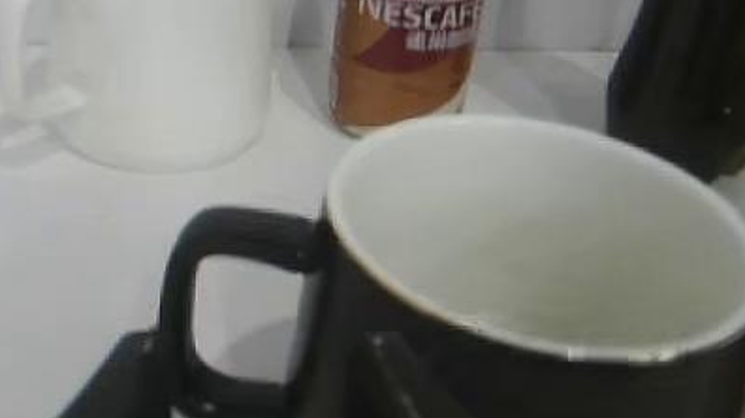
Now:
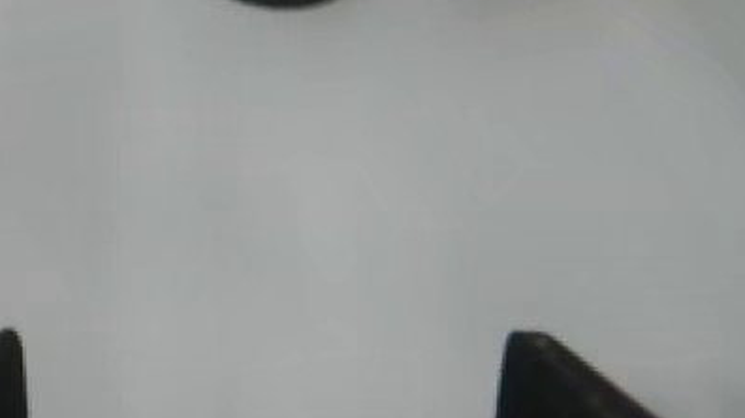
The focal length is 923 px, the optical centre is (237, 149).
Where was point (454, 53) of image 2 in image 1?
out of view
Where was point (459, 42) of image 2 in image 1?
out of view
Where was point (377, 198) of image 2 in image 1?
out of view
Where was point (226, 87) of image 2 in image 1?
out of view
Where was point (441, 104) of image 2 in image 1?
out of view
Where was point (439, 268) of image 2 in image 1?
out of view
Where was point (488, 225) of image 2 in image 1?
out of view
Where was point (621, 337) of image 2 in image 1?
out of view
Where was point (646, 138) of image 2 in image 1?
out of view
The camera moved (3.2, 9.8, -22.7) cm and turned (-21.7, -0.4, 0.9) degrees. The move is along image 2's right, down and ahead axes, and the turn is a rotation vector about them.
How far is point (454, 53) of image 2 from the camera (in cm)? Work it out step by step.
In image 1: out of view, so can't triangulate
Depth ≈ 41.4 cm
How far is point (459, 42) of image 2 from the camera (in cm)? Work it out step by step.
In image 1: out of view, so can't triangulate
Depth ≈ 41.8 cm
